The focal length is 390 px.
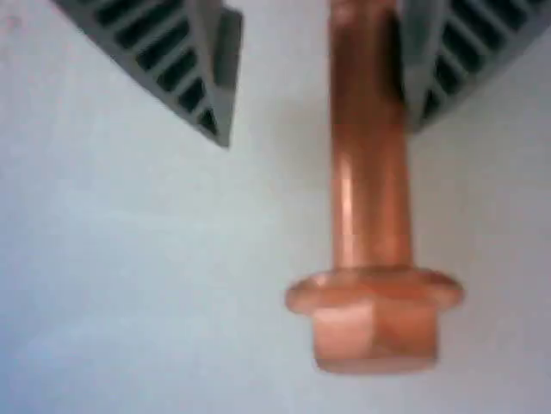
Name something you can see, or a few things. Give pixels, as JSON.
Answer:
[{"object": "bolt", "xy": [369, 198]}]

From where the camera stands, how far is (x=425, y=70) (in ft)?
0.290
